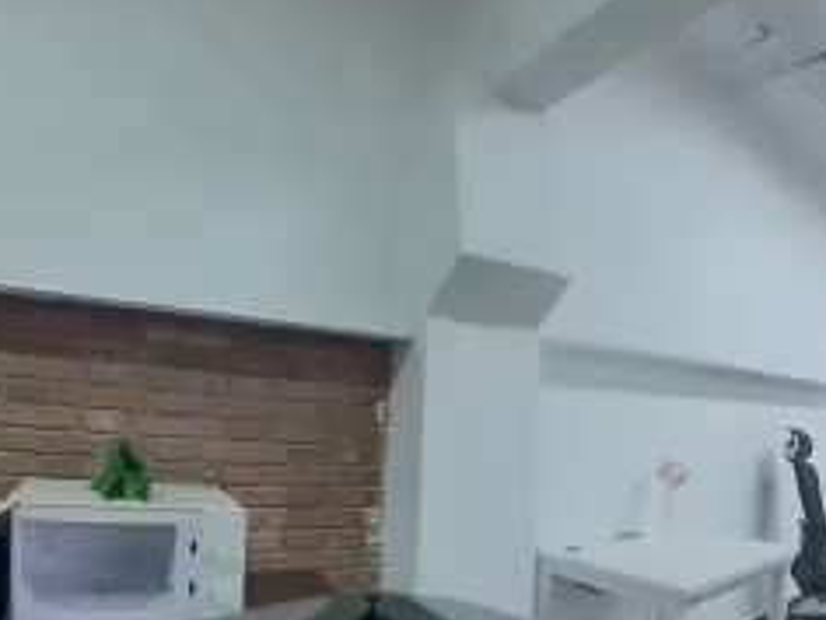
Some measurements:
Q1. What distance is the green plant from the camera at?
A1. 93.2 centimetres.

